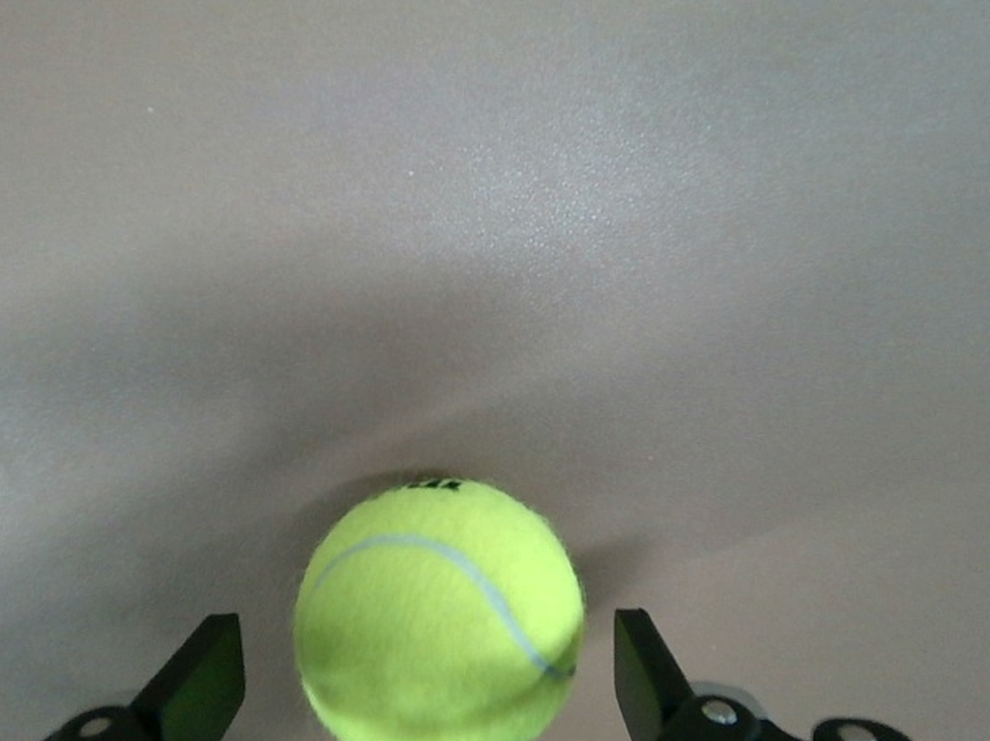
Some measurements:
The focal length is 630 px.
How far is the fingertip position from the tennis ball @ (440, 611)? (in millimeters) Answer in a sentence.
The Euclidean distance from the gripper fingertips to the tennis ball @ (440, 611) is 45 mm.

